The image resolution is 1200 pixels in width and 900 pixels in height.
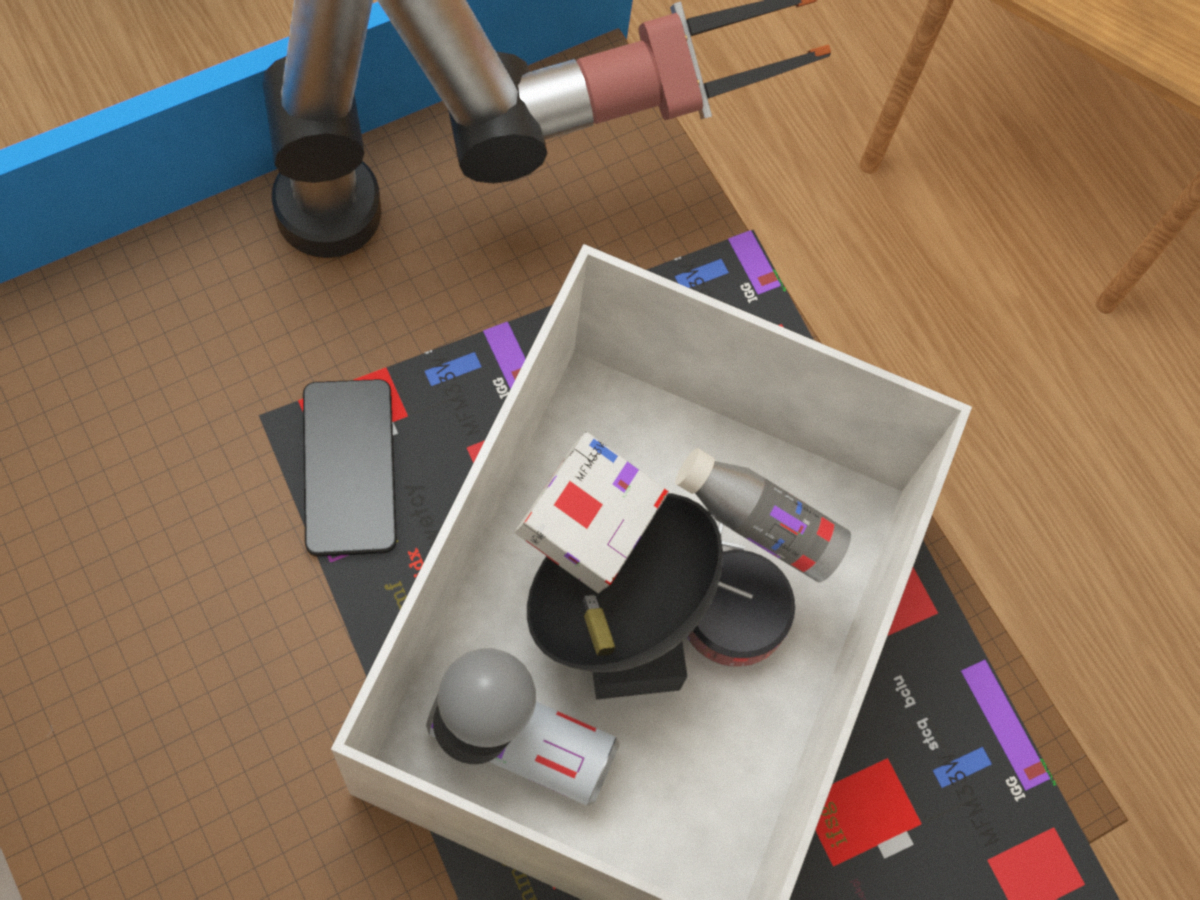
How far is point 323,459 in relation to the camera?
4.092 ft

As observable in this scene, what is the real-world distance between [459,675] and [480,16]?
1.842 ft

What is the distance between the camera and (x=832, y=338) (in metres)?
2.15

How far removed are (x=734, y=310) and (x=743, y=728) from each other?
12.41 inches

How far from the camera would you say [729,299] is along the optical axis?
1.34m

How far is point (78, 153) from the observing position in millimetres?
1197

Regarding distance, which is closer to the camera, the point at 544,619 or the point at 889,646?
the point at 544,619

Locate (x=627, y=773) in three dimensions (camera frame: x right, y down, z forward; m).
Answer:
(0.020, 0.240, 1.180)

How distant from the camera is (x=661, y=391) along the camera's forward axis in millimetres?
1296

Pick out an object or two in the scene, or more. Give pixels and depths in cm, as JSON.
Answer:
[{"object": "phone", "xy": [348, 468], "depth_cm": 124.6}, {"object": "ball", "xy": [487, 697], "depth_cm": 105.1}]

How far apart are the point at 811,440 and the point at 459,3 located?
438 millimetres

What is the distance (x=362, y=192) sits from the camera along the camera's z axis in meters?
1.31

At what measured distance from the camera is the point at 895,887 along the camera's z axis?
116.8 cm

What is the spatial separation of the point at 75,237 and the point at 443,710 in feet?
1.71

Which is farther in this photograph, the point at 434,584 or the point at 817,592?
the point at 817,592

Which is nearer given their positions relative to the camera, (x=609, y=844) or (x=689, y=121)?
(x=609, y=844)

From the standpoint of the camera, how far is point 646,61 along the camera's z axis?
1188 millimetres

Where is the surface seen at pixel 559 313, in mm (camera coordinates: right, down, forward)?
(-29, -97, 1136)
